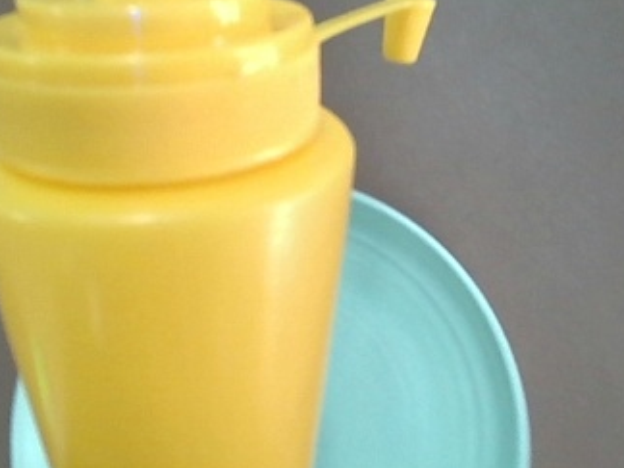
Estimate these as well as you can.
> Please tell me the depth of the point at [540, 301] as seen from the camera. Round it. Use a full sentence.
The range from the camera to the point at [540, 301] is 29 centimetres.
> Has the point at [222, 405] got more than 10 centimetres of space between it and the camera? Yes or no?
no
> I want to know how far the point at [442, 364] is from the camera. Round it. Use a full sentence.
Seen from the camera, the point at [442, 364] lies at a depth of 28 centimetres.
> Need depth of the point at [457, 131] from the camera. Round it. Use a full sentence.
The point at [457, 131] sits 31 centimetres from the camera.
